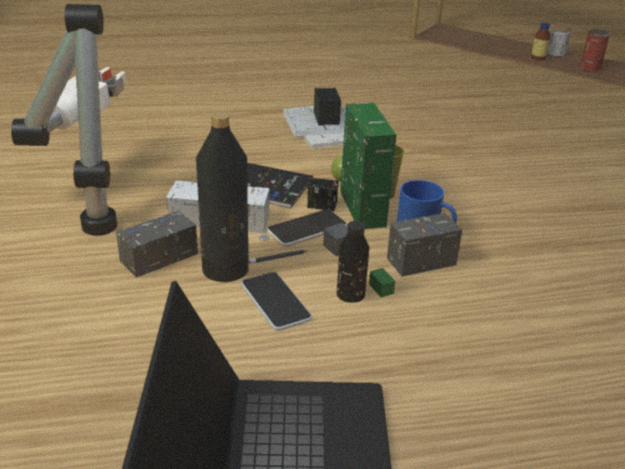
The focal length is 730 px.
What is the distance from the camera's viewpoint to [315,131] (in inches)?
73.40

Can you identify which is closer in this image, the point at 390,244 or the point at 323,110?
the point at 390,244

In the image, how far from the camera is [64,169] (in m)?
1.690

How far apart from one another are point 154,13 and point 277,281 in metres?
1.748

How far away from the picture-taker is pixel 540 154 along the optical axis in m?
1.849

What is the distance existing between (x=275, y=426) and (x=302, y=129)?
98.0 centimetres

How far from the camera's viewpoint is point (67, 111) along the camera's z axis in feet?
4.861

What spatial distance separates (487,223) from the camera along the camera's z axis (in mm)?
1556

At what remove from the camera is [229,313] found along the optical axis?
1.274 metres

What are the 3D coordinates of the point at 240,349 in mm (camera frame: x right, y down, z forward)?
(-118, 187, 1197)

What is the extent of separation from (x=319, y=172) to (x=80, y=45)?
0.615 meters

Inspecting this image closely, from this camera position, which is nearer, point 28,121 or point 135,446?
point 135,446

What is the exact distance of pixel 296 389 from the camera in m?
1.108

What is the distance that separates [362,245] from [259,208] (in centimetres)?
29.1

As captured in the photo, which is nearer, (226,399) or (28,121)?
(226,399)

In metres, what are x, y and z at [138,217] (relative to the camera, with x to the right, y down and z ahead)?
(-0.363, -0.036, 1.528)

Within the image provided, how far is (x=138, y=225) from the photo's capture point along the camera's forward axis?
137.4 cm
